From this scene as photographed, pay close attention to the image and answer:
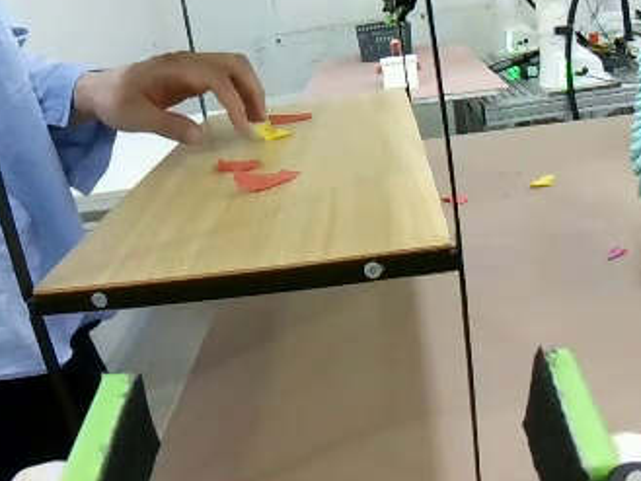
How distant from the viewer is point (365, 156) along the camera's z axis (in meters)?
0.45

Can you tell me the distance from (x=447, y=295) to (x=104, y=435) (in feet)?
1.66

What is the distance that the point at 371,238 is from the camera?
0.32m

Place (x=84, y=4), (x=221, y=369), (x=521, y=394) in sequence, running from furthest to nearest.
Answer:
(x=84, y=4), (x=221, y=369), (x=521, y=394)

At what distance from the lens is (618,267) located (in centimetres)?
59.5

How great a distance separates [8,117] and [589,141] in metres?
0.77

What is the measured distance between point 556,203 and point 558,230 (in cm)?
8.1

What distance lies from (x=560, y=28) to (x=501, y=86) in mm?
265

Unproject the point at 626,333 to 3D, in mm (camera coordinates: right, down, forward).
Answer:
(230, 74, 497)

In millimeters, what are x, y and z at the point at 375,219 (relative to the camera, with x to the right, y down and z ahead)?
(27, -10, 343)

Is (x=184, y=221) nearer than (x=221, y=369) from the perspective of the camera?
Yes

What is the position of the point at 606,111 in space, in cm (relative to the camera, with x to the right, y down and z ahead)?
(81.7, -34.8, 187.0)

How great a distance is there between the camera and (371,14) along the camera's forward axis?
11.415ft

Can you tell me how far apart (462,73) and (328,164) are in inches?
70.73

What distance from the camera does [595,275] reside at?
58.8cm

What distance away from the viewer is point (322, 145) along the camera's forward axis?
500mm

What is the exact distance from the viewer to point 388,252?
304 mm

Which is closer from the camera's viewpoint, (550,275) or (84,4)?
(550,275)

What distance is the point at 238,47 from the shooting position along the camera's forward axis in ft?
11.63

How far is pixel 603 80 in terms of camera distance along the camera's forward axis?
188.8cm

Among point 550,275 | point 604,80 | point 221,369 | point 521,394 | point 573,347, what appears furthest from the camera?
point 604,80

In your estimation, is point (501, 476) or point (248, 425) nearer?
point (501, 476)

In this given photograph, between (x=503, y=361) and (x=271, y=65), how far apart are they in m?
3.25
